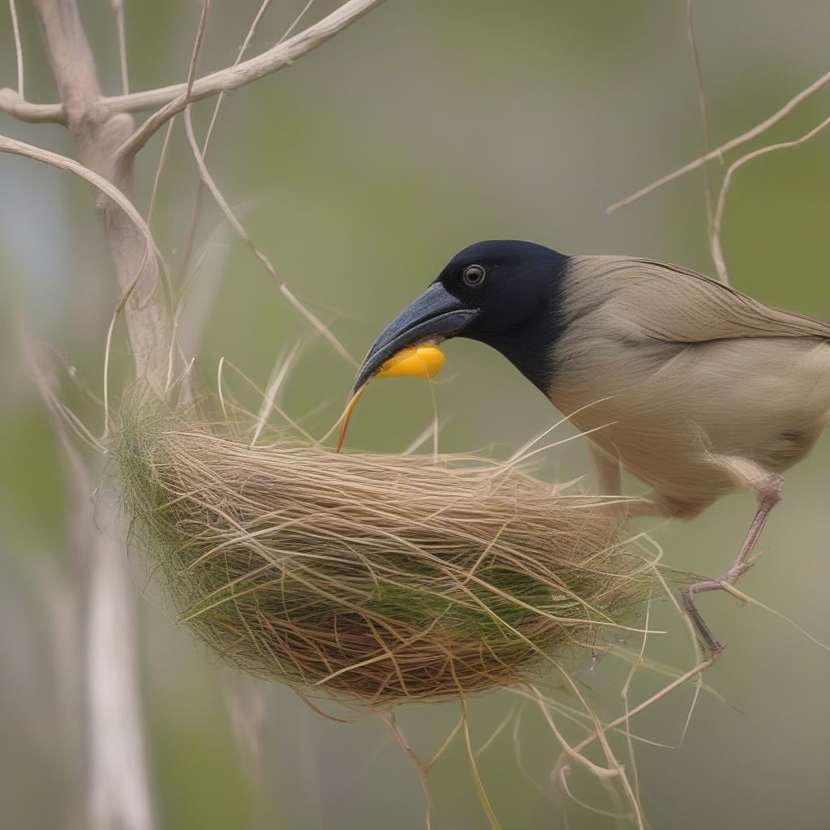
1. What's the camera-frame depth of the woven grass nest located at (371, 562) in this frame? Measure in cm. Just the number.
30.1
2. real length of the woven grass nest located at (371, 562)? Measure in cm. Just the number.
11.3
